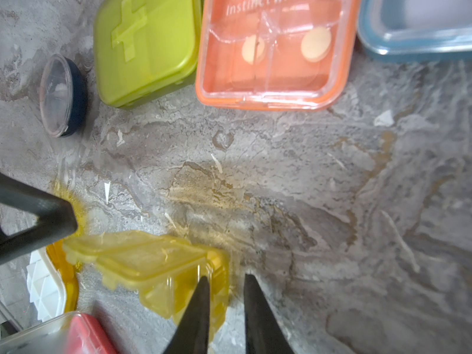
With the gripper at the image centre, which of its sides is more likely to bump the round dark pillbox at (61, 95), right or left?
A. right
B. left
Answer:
B. left
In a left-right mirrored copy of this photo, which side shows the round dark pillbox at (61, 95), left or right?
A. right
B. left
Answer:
A. right
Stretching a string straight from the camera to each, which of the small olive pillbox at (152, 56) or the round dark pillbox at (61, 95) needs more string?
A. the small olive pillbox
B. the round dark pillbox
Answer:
B. the round dark pillbox
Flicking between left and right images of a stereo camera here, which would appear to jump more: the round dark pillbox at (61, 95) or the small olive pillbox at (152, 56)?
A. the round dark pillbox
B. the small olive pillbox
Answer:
B. the small olive pillbox
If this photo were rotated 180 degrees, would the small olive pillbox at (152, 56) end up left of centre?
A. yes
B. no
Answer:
B. no
